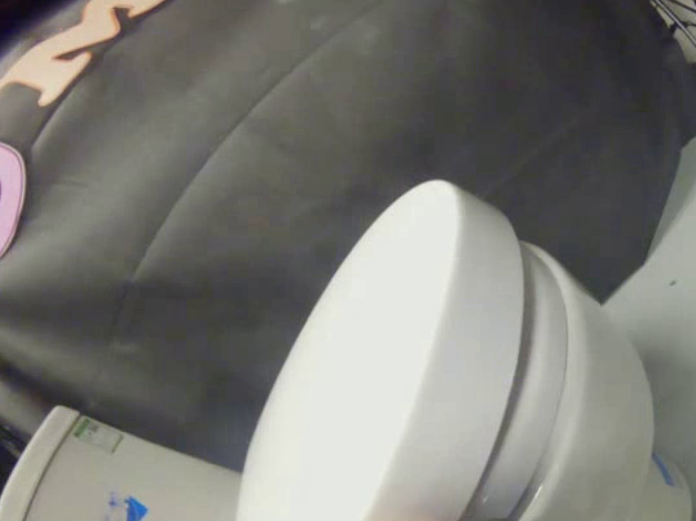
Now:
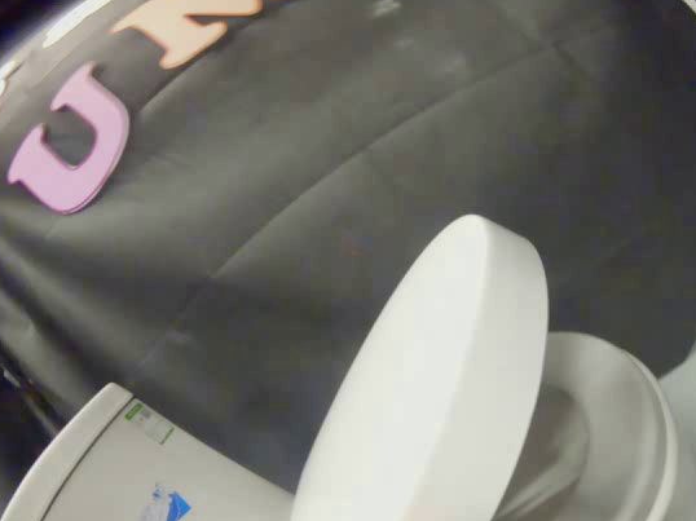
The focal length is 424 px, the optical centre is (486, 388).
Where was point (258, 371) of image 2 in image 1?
[205, 362]
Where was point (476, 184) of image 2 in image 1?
[363, 122]
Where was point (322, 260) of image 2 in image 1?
[231, 236]
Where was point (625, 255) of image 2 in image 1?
[547, 162]
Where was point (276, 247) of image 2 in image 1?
[184, 235]
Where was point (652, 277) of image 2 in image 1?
[585, 181]
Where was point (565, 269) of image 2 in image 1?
[485, 188]
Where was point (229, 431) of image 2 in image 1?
[199, 429]
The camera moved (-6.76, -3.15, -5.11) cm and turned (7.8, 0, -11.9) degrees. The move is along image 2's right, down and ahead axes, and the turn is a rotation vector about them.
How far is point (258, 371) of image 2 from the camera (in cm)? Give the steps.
In image 1: (205, 362)
Lens distortion: too large to triangulate
Depth ≈ 68.5 cm
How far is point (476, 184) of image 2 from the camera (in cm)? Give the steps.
In image 1: (363, 122)
Lens distortion: too large to triangulate
Depth ≈ 54.4 cm
